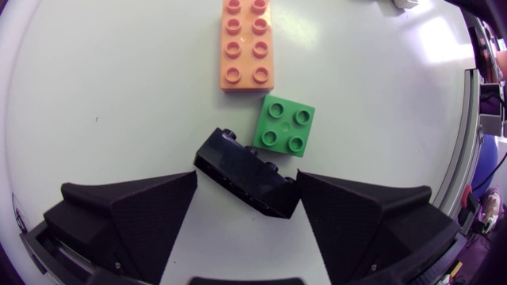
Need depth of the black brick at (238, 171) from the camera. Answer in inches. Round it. Looks like 4 inches.
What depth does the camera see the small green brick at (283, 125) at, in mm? It's about 103 millimetres away.
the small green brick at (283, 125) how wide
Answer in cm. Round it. Somewhere near 3 centimetres.
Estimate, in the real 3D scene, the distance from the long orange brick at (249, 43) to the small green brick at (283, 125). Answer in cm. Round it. The distance is about 5 centimetres.
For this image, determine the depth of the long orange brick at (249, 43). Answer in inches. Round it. About 4 inches from the camera.
